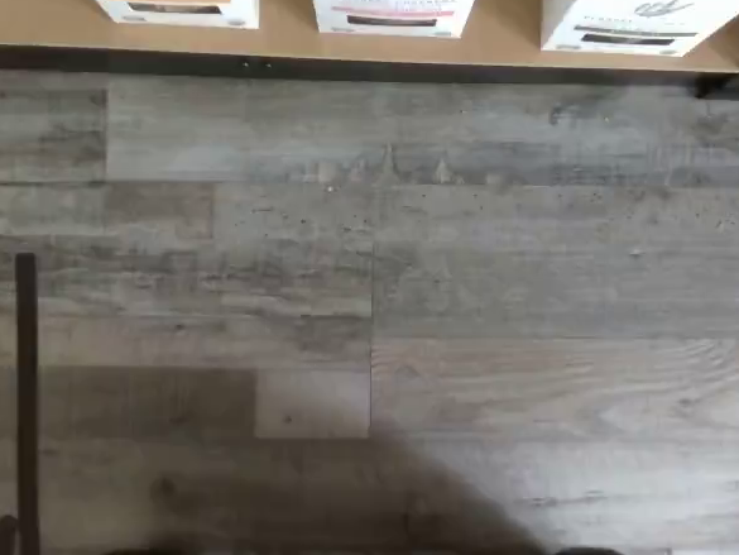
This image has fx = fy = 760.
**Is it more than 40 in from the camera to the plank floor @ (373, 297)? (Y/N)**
N

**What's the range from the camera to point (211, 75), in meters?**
0.71 m

